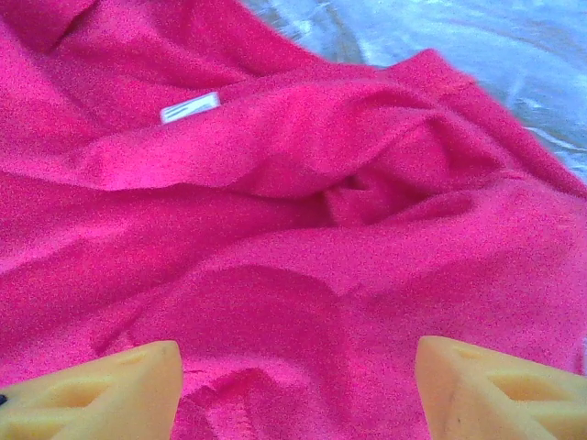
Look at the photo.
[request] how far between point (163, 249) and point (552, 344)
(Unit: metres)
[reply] Approximately 0.155 metres.
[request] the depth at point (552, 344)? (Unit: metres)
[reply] Estimated at 0.128 metres.
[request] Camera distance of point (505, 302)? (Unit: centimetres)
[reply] 12.9 centimetres, roughly.
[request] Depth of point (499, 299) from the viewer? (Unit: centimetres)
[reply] Close to 13.0 centimetres.
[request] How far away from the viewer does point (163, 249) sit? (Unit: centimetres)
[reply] Its depth is about 15.2 centimetres.
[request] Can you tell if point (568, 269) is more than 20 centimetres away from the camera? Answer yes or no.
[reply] No.
